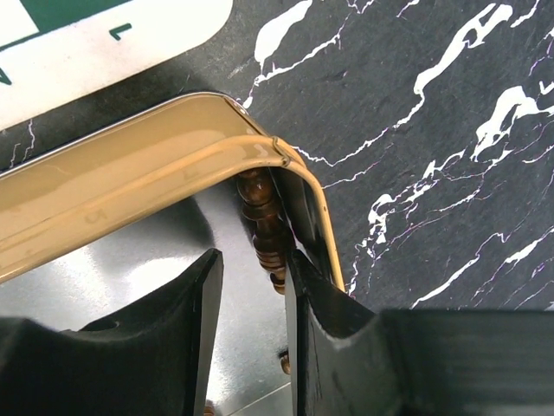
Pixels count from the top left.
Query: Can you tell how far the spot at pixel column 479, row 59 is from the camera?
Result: 165 millimeters
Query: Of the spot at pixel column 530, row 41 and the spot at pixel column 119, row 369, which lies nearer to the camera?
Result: the spot at pixel column 119, row 369
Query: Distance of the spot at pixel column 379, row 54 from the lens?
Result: 145 millimeters
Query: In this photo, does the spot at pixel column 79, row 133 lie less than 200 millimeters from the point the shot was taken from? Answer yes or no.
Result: yes
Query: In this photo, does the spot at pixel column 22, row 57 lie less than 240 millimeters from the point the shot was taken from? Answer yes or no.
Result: yes
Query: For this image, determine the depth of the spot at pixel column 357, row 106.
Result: 153 millimeters
